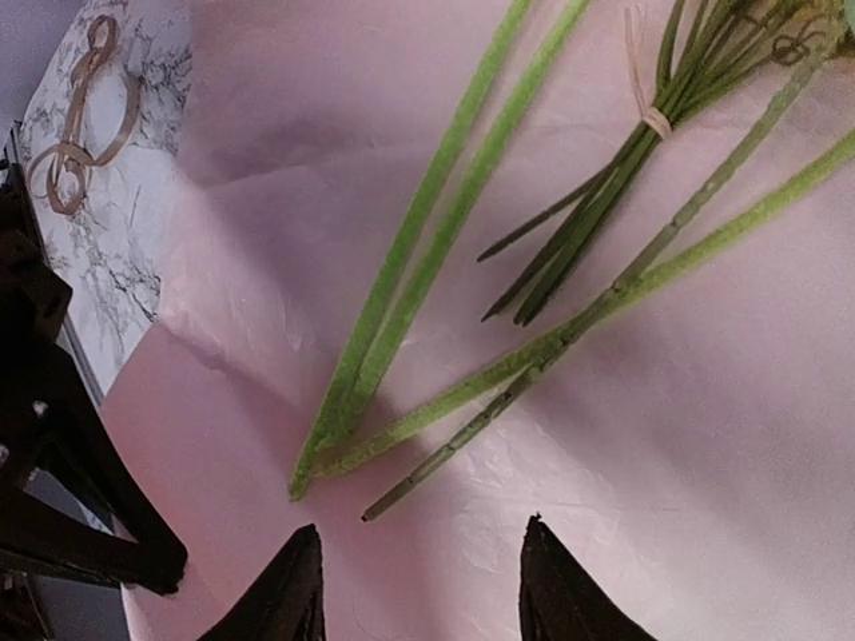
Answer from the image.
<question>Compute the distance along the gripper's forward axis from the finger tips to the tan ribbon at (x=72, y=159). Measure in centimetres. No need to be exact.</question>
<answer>29 cm</answer>
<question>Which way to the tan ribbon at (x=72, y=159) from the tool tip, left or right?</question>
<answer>left</answer>
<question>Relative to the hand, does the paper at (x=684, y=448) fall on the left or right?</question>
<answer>right</answer>
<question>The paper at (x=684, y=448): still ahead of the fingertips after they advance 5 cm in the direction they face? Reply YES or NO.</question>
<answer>NO</answer>
